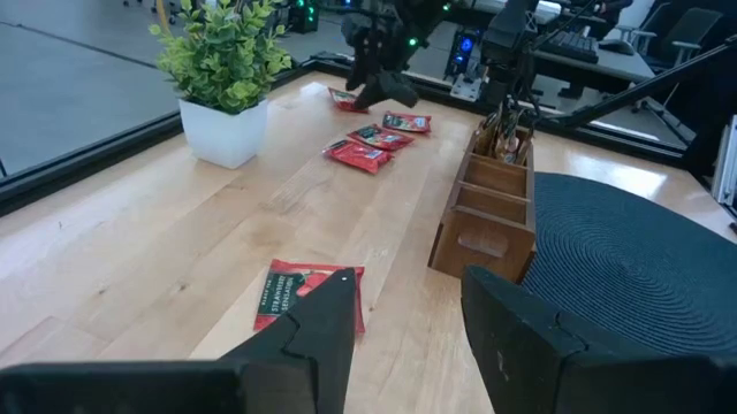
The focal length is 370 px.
In which direction and by how much should the end effector translate sideways to align with the red tea sachet seen at x=351, y=153, in centimeters?
Answer:
3.7 cm to the left
How far forward is the red tea sachet seen at x=351, y=153, measured from the fingertips along where the gripper points, in centimeters?
Answer:
37.0 cm
